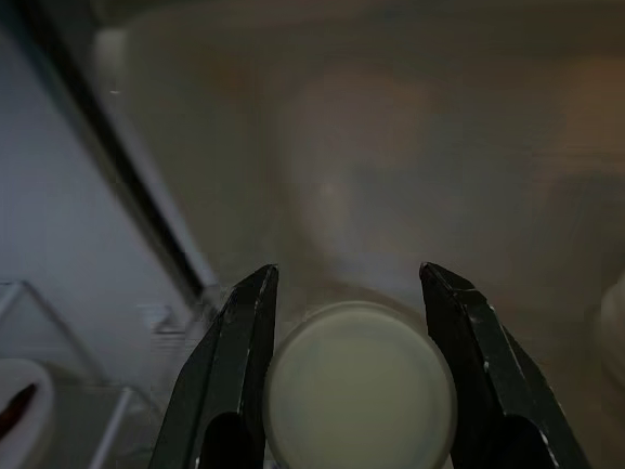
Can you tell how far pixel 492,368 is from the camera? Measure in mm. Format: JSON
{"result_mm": 70}
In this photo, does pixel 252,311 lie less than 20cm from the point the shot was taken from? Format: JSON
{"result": true}
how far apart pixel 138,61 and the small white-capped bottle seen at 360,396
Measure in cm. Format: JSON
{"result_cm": 16.2}
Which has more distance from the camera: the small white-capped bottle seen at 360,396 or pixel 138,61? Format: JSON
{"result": "pixel 138,61"}
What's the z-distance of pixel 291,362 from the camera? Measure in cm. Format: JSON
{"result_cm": 7.8}
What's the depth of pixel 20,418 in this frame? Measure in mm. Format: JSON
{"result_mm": 470}
